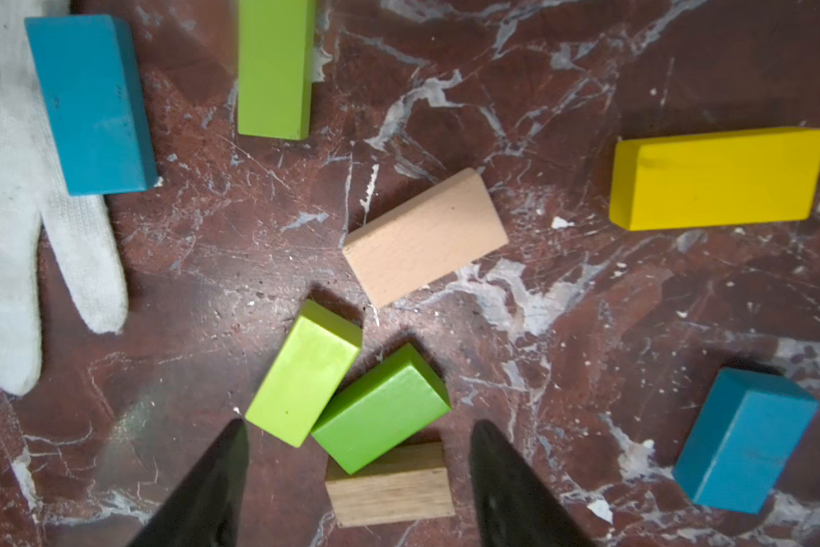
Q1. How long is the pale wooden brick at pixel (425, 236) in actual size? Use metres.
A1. Somewhere around 0.059 metres.

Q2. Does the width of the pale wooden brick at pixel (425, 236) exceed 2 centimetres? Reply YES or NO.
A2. YES.

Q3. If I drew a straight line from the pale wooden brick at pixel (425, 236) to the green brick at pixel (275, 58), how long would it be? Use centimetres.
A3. Roughly 8.2 centimetres.

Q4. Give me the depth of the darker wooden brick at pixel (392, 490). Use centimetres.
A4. Maybe 18.2 centimetres.

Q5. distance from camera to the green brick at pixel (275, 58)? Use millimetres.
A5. Looks like 135 millimetres.

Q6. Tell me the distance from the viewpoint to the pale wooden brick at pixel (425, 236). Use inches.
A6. Depth: 5.8 inches.

